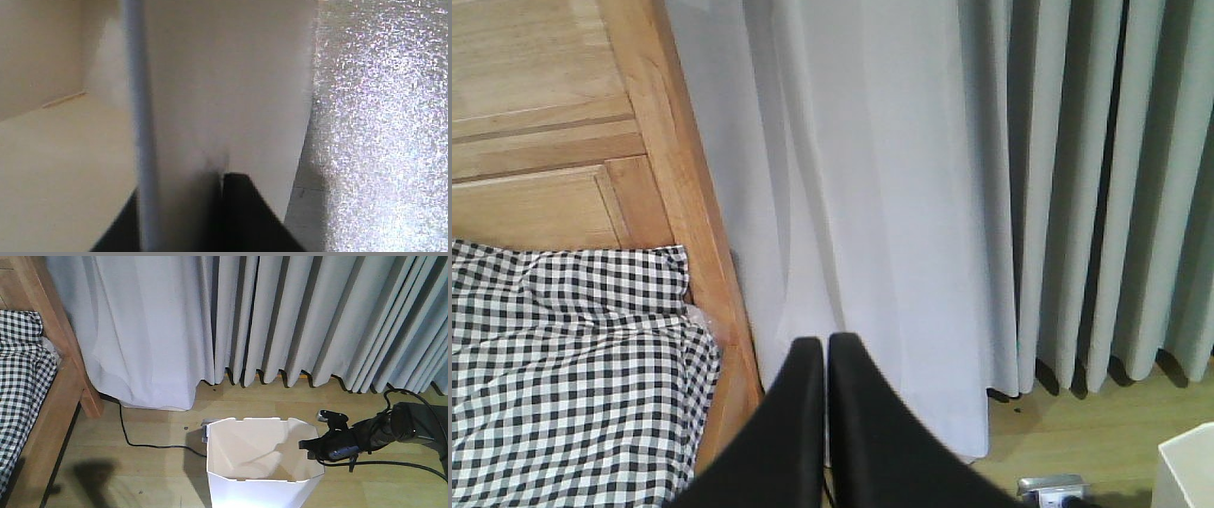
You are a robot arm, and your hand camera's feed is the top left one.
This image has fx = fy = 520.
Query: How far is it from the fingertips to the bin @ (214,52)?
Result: 0.036 m
